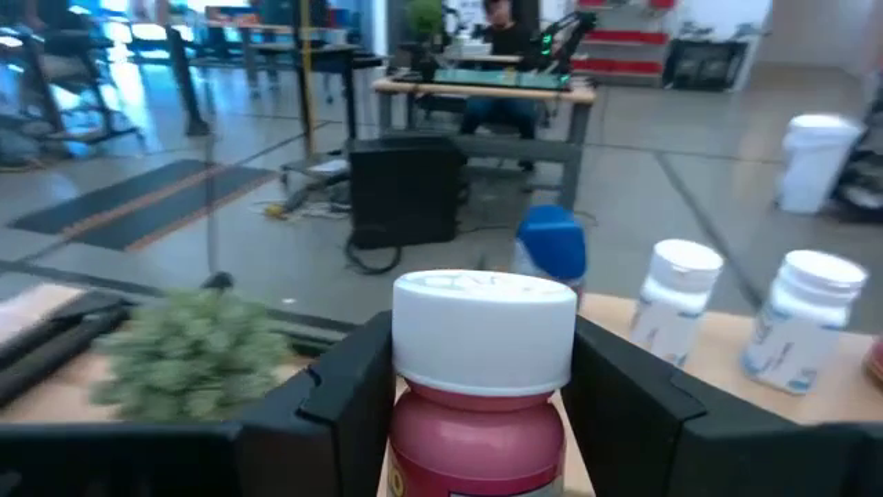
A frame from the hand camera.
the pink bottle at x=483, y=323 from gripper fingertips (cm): 3.0
